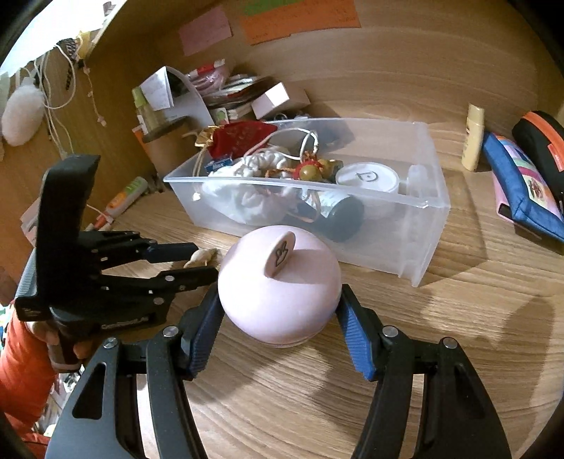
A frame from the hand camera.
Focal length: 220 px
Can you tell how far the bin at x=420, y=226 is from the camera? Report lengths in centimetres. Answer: 10.7cm
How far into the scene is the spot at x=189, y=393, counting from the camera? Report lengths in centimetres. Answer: 11.5cm
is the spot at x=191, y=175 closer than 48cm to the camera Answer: yes
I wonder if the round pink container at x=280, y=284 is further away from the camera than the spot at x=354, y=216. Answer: no
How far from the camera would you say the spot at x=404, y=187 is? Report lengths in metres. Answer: 0.225m
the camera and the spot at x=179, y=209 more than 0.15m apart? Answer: yes
